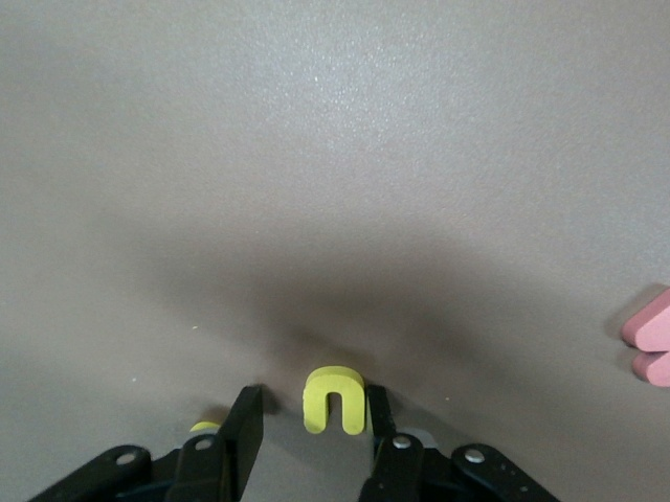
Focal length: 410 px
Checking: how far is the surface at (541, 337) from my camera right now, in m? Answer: It's about 0.148 m away.
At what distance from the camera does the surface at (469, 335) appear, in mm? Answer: The surface at (469, 335) sits about 150 mm away.
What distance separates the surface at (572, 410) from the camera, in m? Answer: Around 0.152 m.
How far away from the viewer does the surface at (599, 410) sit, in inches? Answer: About 6.0 in from the camera.
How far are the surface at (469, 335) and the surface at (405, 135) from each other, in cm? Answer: It comes to 7.6 cm.
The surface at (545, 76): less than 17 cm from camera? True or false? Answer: true
